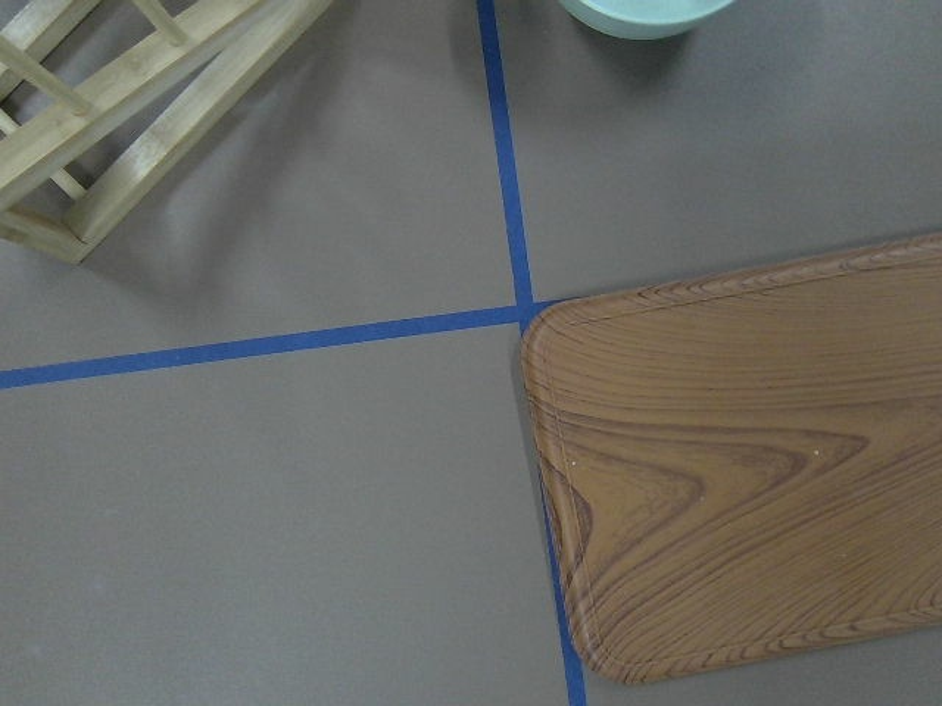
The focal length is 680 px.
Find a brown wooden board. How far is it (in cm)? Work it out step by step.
Pixel: (738, 427)
Edges: (726, 276), (795, 651)
Span in pixels = √((795 - 726)² + (651 - 276)²) = 381 px
Physical span ≈ 21.3 cm
Depth = focal length × physical span / span in pixels = 680 × 21.3 / 381 = 38.0 cm
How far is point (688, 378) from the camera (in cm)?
38.5
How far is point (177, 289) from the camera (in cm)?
40.1
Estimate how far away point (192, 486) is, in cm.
39.5
